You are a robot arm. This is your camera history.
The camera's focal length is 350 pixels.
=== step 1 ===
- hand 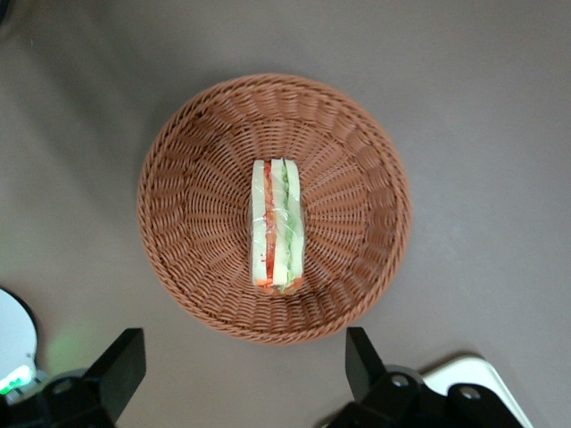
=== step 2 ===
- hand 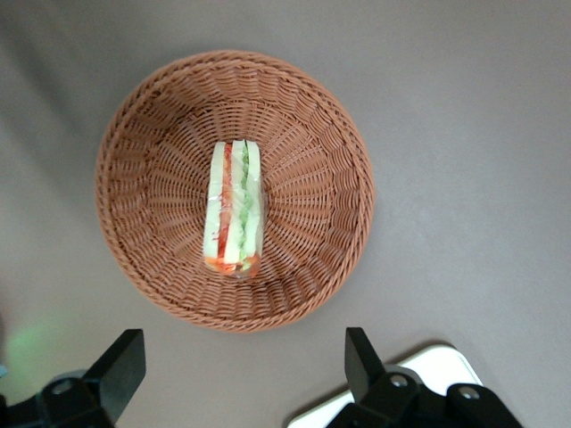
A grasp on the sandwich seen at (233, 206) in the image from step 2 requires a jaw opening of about 5.0 centimetres.
